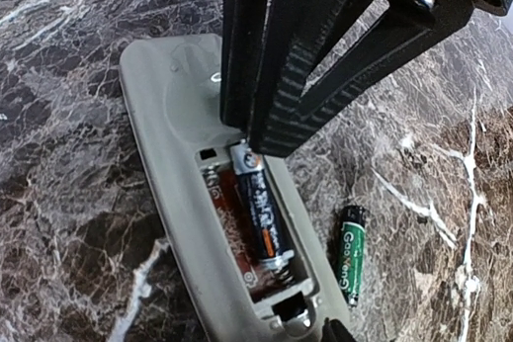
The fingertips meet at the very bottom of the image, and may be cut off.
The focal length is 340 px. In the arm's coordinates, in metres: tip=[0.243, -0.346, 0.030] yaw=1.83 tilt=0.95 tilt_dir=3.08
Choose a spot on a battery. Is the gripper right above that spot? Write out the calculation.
Battery: at (274, 254)
Going straight down, the gripper lands at: (259, 337)
Error right in the image ≈ 0.004 m
Error up in the image ≈ 0.026 m
Image right, in the arm's axes = (cos(yaw), sin(yaw)) = (cos(1.83), sin(1.83)) = (-0.256, 0.967)
Image up, in the arm's axes = (-sin(yaw), cos(yaw)) = (-0.967, -0.256)
Move = error right · image right + error up · image up = 0.004 · (-0.256, 0.967) + 0.026 · (-0.967, -0.256) = (-0.026, -0.003) m
New position = tip + move = (0.243, -0.346) + (-0.026, -0.003) = (0.217, -0.349) m
Length of the move = √((-0.026)² + (-0.003)²) = 0.026 m
Lined up (within 0.02 m)? 0.026 ≥ 0.02, so no
